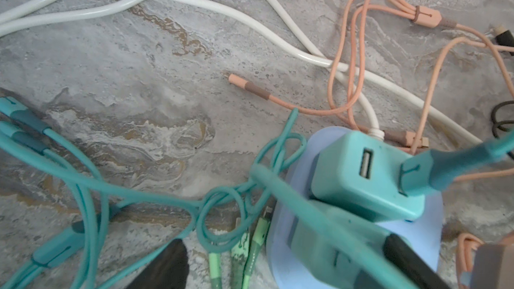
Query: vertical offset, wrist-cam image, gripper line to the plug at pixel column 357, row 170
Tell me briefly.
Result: Approximately 0.021 metres up.
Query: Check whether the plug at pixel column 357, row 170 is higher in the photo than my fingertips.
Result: Yes.
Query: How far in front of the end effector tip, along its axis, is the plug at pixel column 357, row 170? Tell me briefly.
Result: 0.019 metres or so.
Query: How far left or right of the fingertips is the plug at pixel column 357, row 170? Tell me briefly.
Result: About 0.031 metres to the right.
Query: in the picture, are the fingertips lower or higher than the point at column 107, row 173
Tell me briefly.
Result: In the picture, the fingertips appear lower than the point at column 107, row 173.
